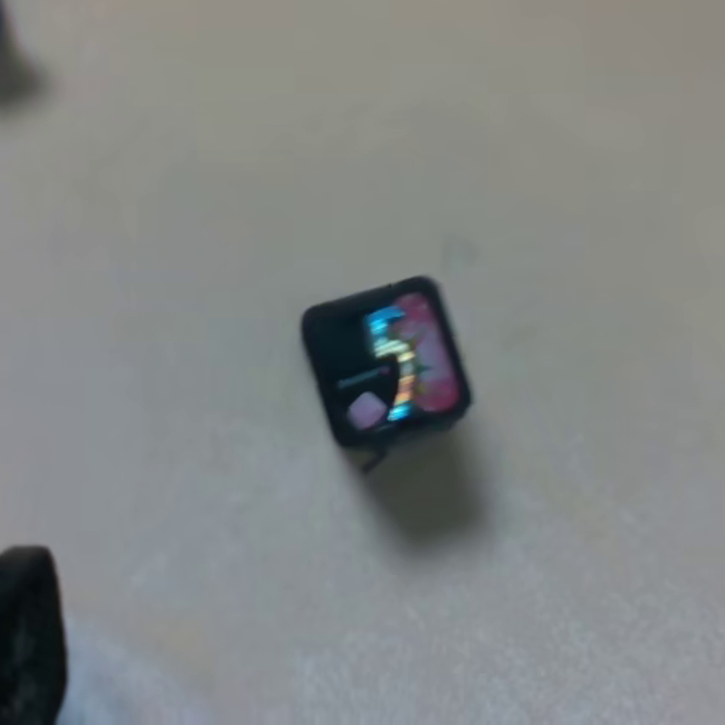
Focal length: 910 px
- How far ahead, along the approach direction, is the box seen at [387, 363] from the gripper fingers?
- approx. 13.6 centimeters
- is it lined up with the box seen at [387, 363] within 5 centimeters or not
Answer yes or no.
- yes
